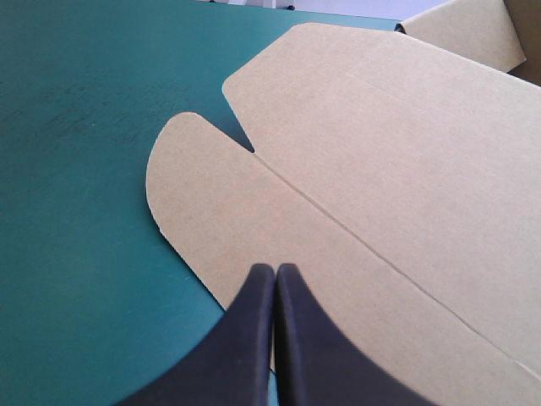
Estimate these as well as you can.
[request] Pick the nearer of the spot at x=474, y=82 and the spot at x=346, y=246.
[reply] The closer one is the spot at x=346, y=246.
[request] Pick the nearer of the spot at x=172, y=40 and the spot at x=302, y=332.
[reply] The closer one is the spot at x=302, y=332.
[request] Pick the nearer of the spot at x=532, y=362 and the spot at x=325, y=67.
[reply] The closer one is the spot at x=532, y=362.
[request] Range to the spot at x=507, y=348, in centimetres?
[reply] About 23.4 cm.
[request] distance the spot at x=532, y=362 and the spot at x=507, y=348
[centimetres]
[reply] 1.3 cm
